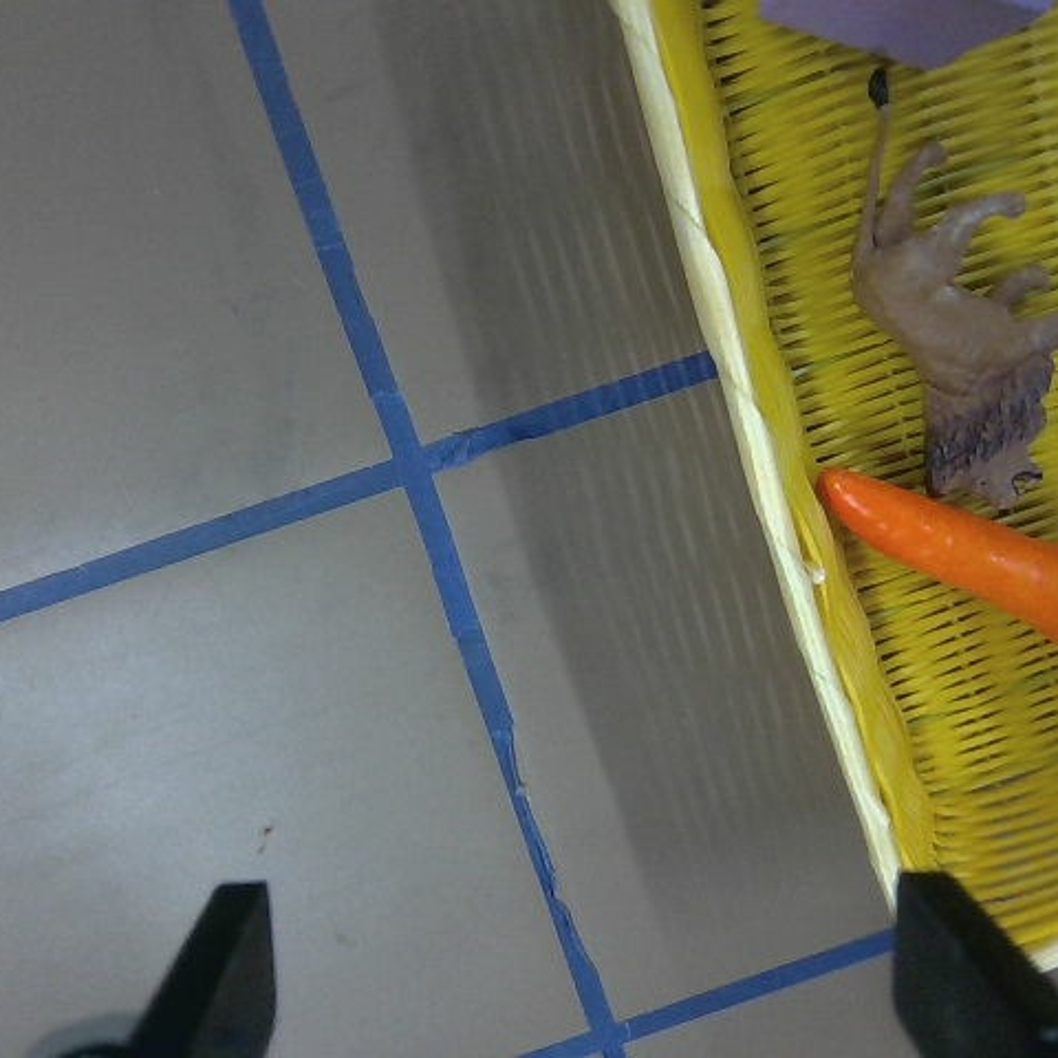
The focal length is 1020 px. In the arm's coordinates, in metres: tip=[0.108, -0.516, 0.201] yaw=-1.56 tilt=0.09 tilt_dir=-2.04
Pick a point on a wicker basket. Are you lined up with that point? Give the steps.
Wicker basket: at (1008, 765)
Where the gripper would land: (495, 618)
Error right in the image ≈ 0.184 m
Error up in the image ≈ -0.059 m
Image right, in the arm's axes = (cos(yaw), sin(yaw)) = (cos(-1.56), sin(-1.56)) = (0.011, -1.000)
Image up, in the arm's axes = (-sin(yaw), cos(yaw)) = (1.000, 0.011)
Move = error right × image right + error up × image up = 0.184 × (0.011, -1.000) + (-0.059) × (1.000, 0.011) = (-0.057, -0.185) m
Target = tip + move = (0.108, -0.516) + (-0.057, -0.185) = (0.051, -0.701) m
Length of the move = √((-0.057)² + (-0.185)²) = 0.194 m
Lined up (within 0.02 m)? 0.194 ≥ 0.02, so no
